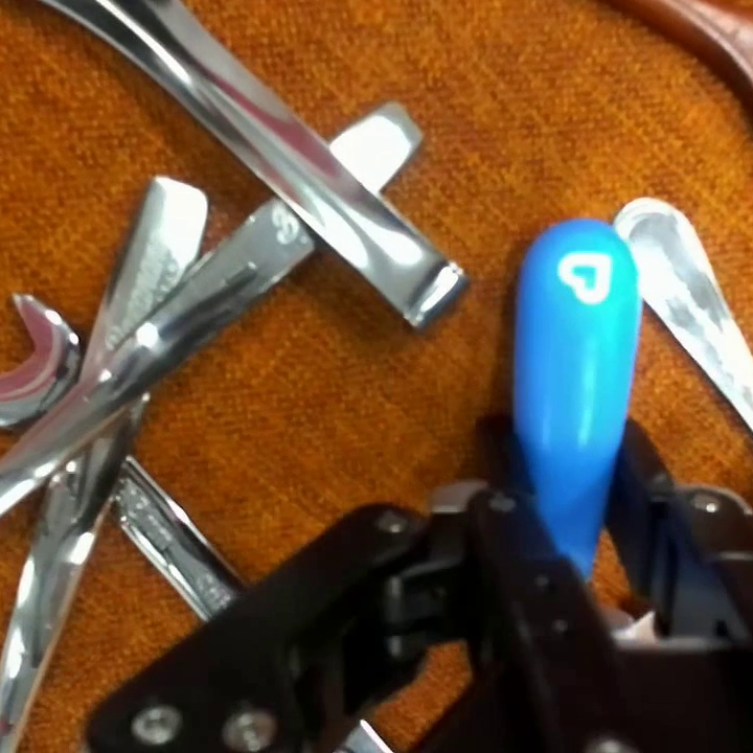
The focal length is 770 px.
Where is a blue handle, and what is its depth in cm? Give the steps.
Location: (576, 327)
Edge pixels: (514, 393), (627, 400)
Size in the image = sqrt((627 - 514)^2 + (400 - 393)^2) = 113 px
Actual size: about 2.1 cm
Distance from the camera = focal length * actual size / size in the image = 770 * 2.1 / 113 = 14.3 cm
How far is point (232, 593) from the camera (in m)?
0.165
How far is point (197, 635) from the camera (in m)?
0.095
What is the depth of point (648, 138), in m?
0.173
